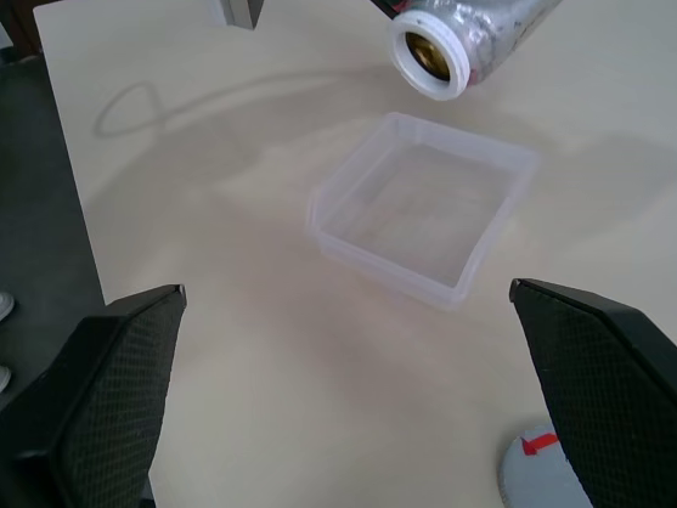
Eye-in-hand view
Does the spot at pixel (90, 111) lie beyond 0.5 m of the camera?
No.
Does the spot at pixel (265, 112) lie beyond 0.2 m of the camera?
Yes.
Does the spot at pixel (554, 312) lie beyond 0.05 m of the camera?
Yes.
